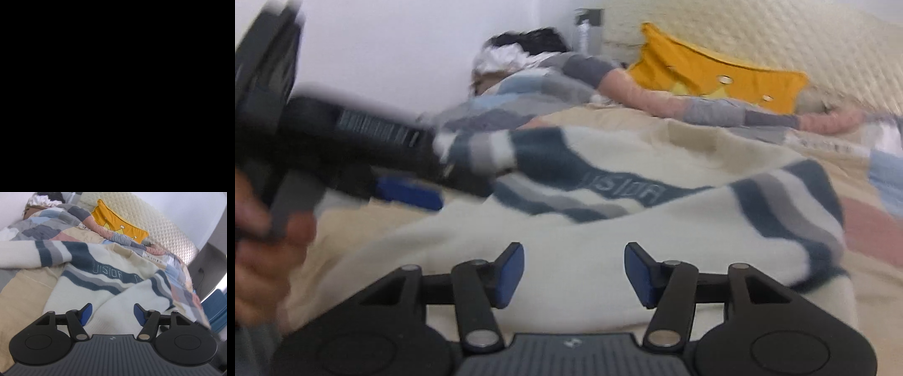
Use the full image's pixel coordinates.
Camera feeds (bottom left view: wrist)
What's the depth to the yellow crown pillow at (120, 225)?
Around 0.947 m.
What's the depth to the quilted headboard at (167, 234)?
Around 1.124 m.
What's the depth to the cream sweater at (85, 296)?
Around 0.252 m.
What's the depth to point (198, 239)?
Around 1.188 m.
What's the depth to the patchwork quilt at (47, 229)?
Around 0.417 m.
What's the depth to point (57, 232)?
Around 0.447 m.
